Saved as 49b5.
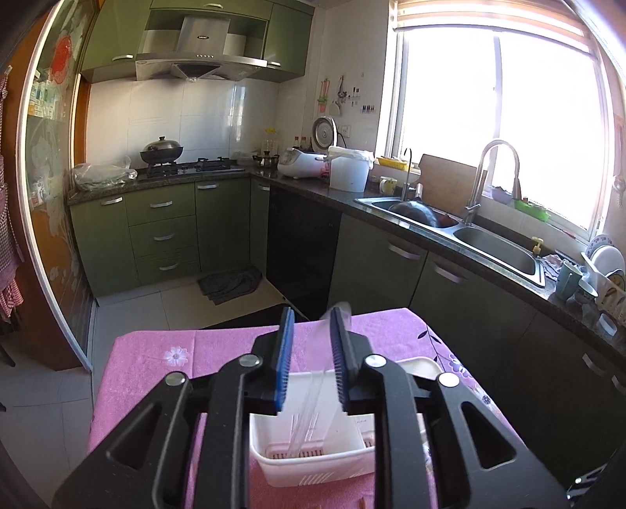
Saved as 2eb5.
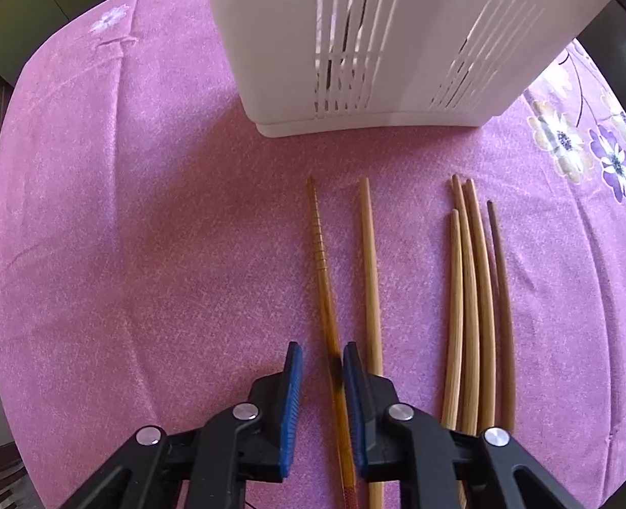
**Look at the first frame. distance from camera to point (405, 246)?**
About 0.8 m from the camera.

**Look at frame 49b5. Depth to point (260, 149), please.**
Roughly 2.1 m from the viewpoint.

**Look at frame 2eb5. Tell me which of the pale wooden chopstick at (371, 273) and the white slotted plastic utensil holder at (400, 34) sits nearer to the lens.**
The nearer one is the white slotted plastic utensil holder.

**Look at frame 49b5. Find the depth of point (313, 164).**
1.3 m, roughly.

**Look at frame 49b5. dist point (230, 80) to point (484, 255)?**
Somewhere around 2.2 m.

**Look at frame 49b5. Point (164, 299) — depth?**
Roughly 1.4 m.

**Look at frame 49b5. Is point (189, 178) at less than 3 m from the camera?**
Yes

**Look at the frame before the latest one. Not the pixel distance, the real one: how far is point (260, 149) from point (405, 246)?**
1.8 m or so.

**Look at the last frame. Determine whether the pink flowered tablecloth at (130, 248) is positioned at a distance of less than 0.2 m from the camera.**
Yes

